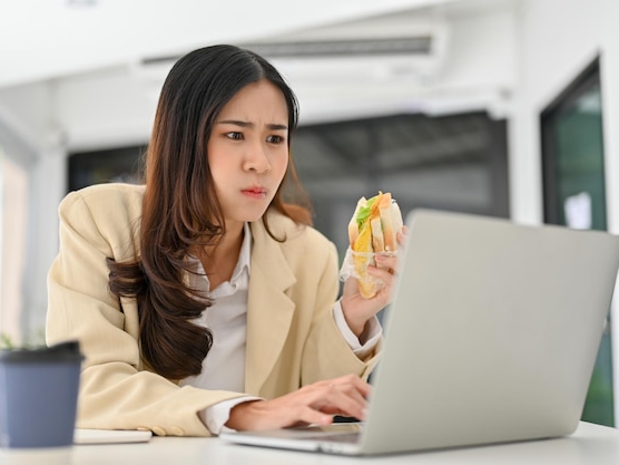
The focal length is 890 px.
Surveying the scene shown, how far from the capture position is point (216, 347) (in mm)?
1697

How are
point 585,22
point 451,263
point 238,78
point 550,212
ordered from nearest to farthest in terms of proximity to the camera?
point 451,263
point 238,78
point 585,22
point 550,212

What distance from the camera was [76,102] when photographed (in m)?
6.60

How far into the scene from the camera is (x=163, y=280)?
1.53m

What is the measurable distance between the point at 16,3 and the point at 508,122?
127 inches

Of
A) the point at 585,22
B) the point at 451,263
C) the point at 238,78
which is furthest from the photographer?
the point at 585,22

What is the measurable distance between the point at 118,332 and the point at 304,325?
18.3 inches

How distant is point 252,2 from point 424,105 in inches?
83.0

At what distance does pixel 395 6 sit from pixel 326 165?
245cm

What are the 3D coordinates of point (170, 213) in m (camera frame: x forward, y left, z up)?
(1.64, 0.25, 0.03)

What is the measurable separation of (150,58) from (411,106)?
1.84 m

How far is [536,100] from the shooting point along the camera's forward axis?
16.6ft

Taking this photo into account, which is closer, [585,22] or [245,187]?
[245,187]

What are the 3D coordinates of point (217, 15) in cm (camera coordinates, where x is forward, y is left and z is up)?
(430, 44, 105)

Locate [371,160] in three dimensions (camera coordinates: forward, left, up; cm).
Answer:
(630, -44, 51)

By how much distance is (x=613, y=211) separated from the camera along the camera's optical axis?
3492mm

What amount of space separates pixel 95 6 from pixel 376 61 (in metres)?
1.69

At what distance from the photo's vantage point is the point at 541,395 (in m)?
1.16

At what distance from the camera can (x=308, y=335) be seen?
1.79 meters

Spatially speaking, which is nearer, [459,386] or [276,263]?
[459,386]

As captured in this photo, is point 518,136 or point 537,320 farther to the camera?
point 518,136

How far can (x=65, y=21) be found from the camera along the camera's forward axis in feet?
14.2

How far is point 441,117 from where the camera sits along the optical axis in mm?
6130
